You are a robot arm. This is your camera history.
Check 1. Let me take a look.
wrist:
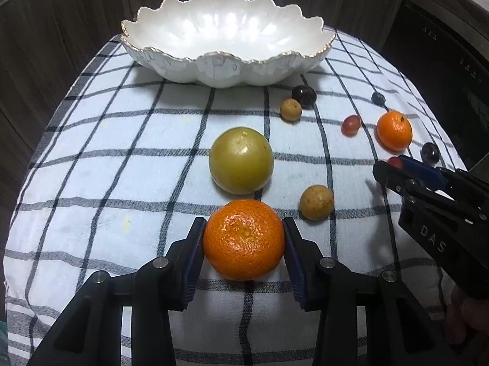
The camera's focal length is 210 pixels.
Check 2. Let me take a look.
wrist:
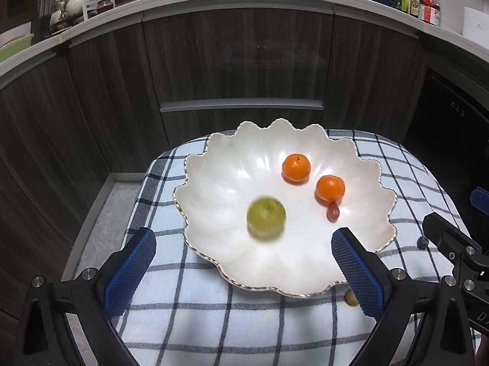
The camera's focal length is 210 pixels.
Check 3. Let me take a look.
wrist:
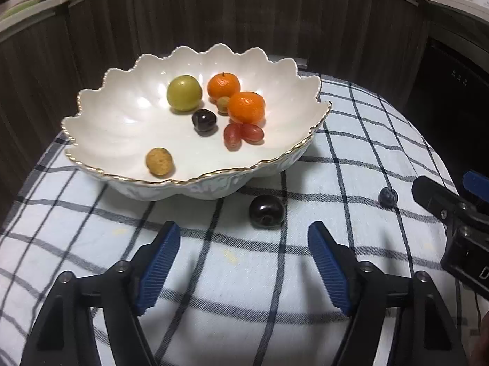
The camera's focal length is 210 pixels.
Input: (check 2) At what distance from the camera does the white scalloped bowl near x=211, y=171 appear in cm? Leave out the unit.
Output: 31.2
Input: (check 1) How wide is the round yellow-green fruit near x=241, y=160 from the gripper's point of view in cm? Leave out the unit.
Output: 4.5
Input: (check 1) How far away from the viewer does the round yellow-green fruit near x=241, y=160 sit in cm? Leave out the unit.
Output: 13.7
